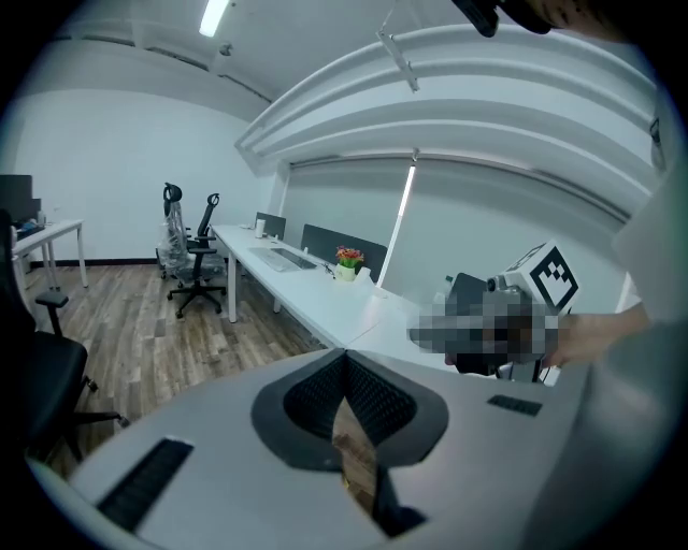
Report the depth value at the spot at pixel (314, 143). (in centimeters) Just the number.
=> 148.2
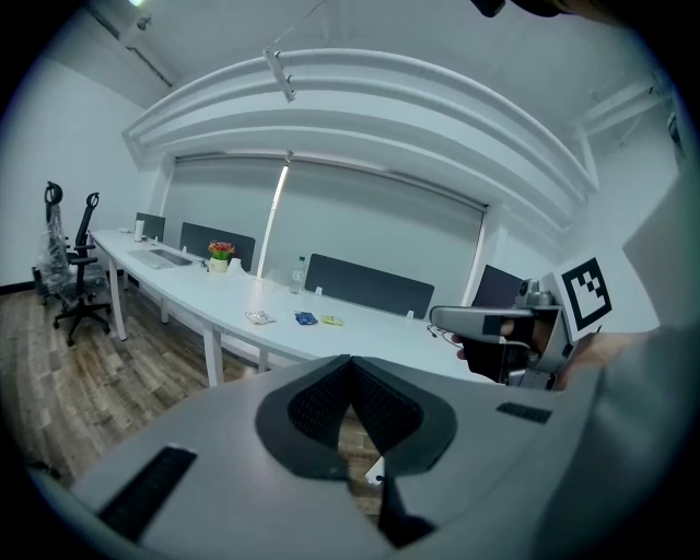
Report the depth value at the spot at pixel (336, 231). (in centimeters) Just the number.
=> 125.8
